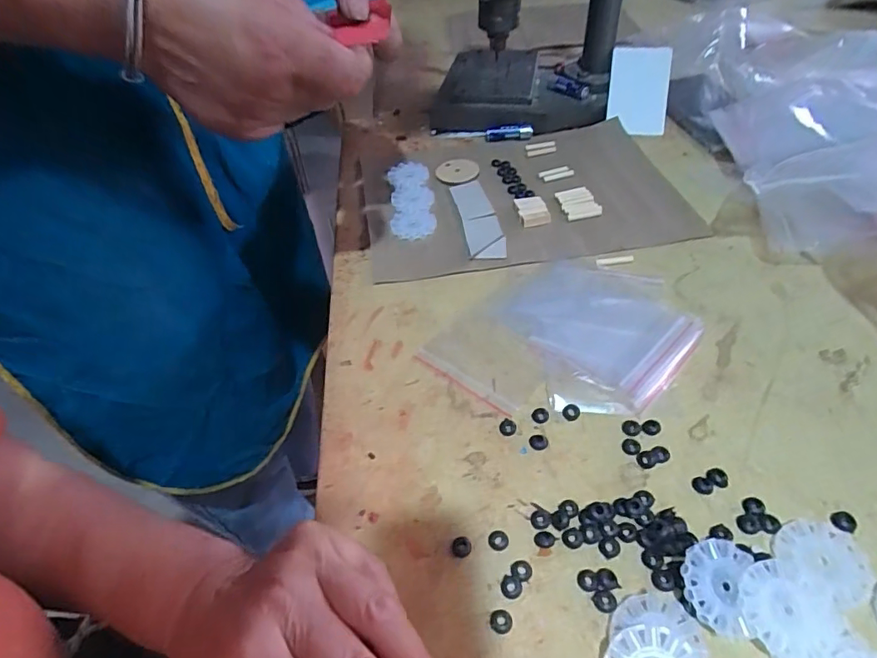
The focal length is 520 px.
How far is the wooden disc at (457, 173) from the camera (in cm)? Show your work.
Opposite edges: (436, 177), (479, 165)
Real size ≈ 4.4 cm
Size in the image = √((479 - 436)² + (177 - 165)²) = 45 px
Depth = focal length × real size / size in the image = 520 × 4.4 / 45 = 50.8 cm
